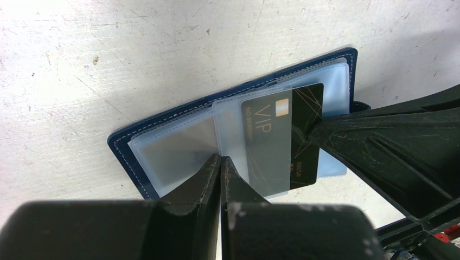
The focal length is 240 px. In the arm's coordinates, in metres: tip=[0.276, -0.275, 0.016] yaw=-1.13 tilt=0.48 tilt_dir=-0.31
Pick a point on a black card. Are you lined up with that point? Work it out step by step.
Black card: pixel (279, 130)
Going straight down, the gripper lands at: (216, 150)
Offset right in the picture ≈ 0.040 m
Offset up in the picture ≈ 0.013 m
Picture right, in the arm's axes = (cos(yaw), sin(yaw)) = (cos(-1.13), sin(-1.13)) = (0.427, -0.904)
Picture up, in the arm's axes = (-sin(yaw), cos(yaw)) = (0.904, 0.427)
Move = offset right × picture right + offset up × picture up = 0.040 × (0.427, -0.904) + 0.013 × (0.904, 0.427) = (0.029, -0.031) m
Goal = tip + move = (0.276, -0.275) + (0.029, -0.031) = (0.305, -0.306) m
Length of the move = √(0.029² + (-0.031)²) = 0.042 m
Lined up (within 0.02 m)? 0.042 ≥ 0.02, so no
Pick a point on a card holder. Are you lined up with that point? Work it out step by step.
Card holder: pixel (122, 141)
Going straight down, the gripper lands at: (216, 150)
Offset right in the picture ≈ -0.055 m
Offset up in the picture ≈ 0.020 m
Picture right, in the arm's axes = (cos(yaw), sin(yaw)) = (cos(-1.13), sin(-1.13)) = (0.427, -0.904)
Picture up, in the arm's axes = (-sin(yaw), cos(yaw)) = (0.904, 0.427)
Move = offset right × picture right + offset up × picture up = -0.055 × (0.427, -0.904) + 0.020 × (0.904, 0.427) = (-0.005, 0.058) m
Goal = tip + move = (0.276, -0.275) + (-0.005, 0.058) = (0.271, -0.217) m
Length of the move = √((-0.005)² + 0.058²) = 0.058 m
Lined up (within 0.02 m)? 0.058 ≥ 0.02, so no
